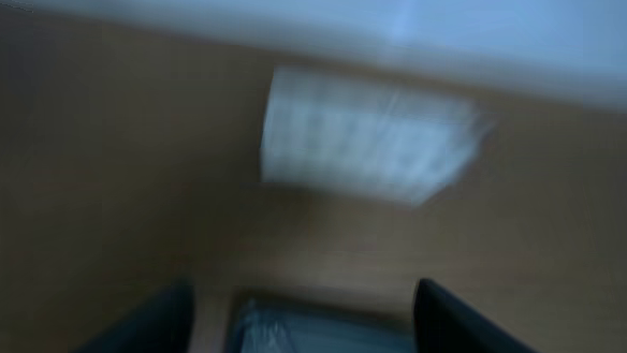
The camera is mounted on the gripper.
> What is the distance between the camera and the spot at (x=13, y=55)? Round it.
I'd say 16in.
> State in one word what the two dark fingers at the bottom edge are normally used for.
Gripping
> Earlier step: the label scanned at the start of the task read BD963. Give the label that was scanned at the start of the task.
BD963
> Which is farther away in this picture, the point @ (x=308, y=336) or the point @ (x=367, y=147)?
The point @ (x=367, y=147), by depth.
> Find the distance between the spot at (x=220, y=82) and the camera. Round it.
The camera is 17in from the spot at (x=220, y=82).
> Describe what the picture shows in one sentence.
A dark, blurry view of a brown surface with a pale, roughly rectangular patch on it, a bluish-white band along the top, and two dark gripper fingers at the bottom edge.
